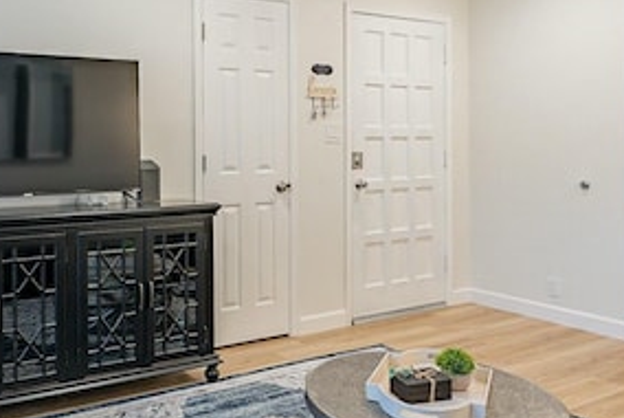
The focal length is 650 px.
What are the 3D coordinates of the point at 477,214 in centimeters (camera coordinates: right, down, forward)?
(121, 2, 536)

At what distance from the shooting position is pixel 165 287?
128 inches

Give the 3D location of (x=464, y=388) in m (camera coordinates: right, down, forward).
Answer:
(0.45, 0.55, 2.25)

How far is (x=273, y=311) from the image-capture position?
13.8 ft

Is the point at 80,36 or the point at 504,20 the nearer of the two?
the point at 80,36

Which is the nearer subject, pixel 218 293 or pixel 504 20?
pixel 218 293

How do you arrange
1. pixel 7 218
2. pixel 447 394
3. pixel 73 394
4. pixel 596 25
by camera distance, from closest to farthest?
pixel 447 394 → pixel 7 218 → pixel 73 394 → pixel 596 25

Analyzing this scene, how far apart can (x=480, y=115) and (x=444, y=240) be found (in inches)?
39.1

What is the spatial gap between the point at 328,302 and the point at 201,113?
1.59 meters

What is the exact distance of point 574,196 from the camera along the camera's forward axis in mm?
4825

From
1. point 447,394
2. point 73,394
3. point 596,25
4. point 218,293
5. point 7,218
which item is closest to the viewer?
point 447,394

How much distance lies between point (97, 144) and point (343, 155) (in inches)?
74.2

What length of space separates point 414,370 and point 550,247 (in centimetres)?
305

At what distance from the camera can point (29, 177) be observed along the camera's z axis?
2.91 metres

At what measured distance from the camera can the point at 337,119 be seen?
14.6 feet

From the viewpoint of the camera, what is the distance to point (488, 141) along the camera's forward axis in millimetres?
5225

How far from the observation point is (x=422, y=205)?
5.07 meters

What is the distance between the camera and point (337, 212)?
4.51 metres

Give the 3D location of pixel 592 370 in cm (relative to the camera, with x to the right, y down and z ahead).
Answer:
(146, 85, 402)

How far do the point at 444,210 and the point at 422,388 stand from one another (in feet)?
10.6

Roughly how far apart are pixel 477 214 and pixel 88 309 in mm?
3322

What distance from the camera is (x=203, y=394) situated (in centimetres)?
324

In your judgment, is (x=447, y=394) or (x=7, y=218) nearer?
(x=447, y=394)
